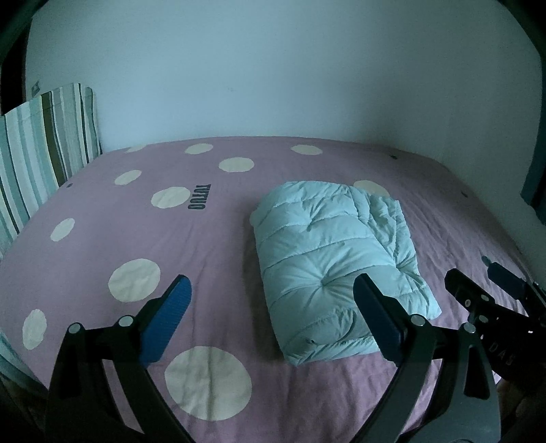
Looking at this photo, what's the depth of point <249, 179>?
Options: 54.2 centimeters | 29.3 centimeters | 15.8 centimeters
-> 54.2 centimeters
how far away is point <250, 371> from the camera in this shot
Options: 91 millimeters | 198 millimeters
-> 198 millimeters
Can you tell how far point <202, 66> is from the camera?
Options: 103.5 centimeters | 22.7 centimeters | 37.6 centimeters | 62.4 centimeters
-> 62.4 centimeters
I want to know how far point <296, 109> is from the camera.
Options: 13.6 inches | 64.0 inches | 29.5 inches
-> 29.5 inches
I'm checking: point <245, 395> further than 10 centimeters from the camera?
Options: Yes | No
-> Yes
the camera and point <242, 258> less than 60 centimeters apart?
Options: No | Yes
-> Yes
